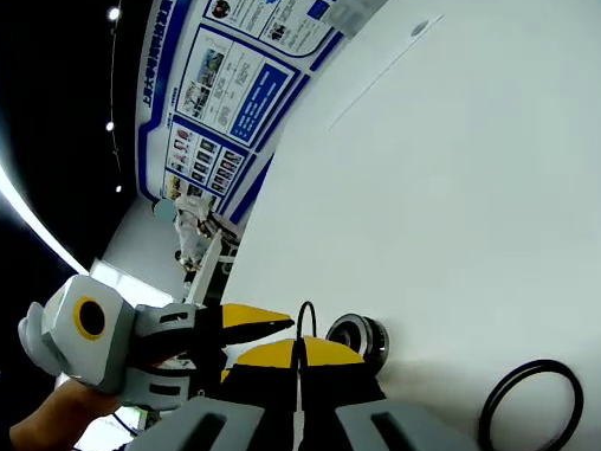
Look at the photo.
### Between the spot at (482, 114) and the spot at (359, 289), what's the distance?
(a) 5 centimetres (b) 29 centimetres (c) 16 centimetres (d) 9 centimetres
c

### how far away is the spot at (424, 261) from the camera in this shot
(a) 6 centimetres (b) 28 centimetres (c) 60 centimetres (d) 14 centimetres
d

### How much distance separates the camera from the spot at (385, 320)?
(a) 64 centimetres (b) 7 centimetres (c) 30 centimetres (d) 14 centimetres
d

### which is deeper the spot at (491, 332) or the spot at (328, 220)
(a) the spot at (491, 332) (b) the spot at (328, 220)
b

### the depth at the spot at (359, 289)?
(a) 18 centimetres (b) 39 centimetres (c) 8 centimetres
a

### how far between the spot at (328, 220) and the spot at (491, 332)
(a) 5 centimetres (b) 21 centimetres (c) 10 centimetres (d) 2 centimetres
b

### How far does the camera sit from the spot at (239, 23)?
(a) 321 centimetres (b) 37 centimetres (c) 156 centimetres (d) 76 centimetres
c

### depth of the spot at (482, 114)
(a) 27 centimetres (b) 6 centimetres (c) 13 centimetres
c

